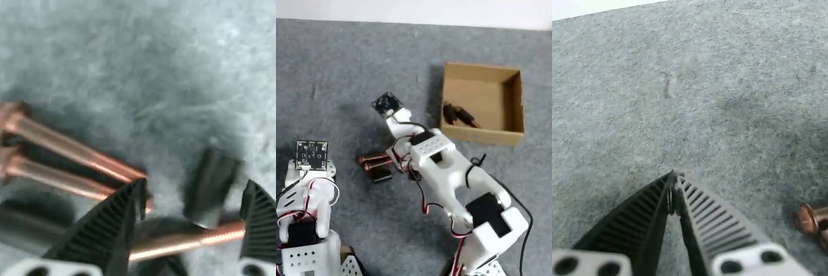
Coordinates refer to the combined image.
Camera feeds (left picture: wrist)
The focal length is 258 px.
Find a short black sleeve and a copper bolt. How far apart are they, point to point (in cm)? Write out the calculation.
Short black sleeve: at (210, 184), depth ≈ 10.8 cm
Copper bolt: at (184, 244), depth ≈ 11.4 cm
Offset across the image ≈ 2.9 cm
Depth offset = 11.4 - 10.8 = 0.6 cm
Straight-line distance = √(offset across the image² + depth offset²) = √(2.9² + 0.6²) = 3.0 cm
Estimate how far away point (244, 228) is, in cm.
11.6
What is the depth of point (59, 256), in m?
0.077
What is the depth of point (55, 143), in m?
0.112
